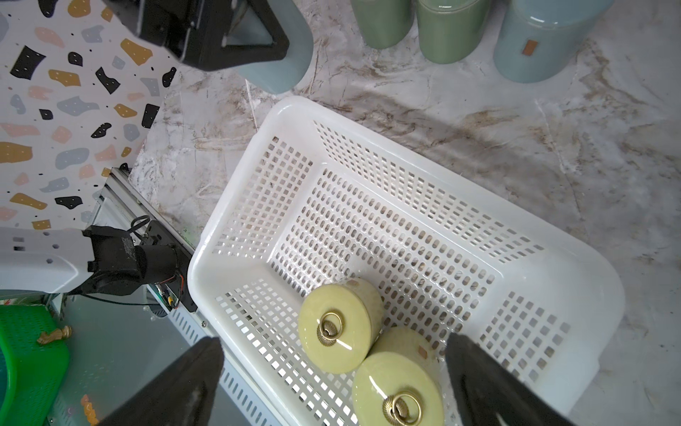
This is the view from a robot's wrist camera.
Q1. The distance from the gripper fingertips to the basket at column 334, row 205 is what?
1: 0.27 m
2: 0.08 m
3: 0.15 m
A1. 1

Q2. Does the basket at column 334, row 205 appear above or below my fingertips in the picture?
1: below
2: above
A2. 2

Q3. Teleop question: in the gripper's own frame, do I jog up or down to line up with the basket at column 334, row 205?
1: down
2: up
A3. 1

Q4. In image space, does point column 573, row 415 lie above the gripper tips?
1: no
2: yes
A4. 1

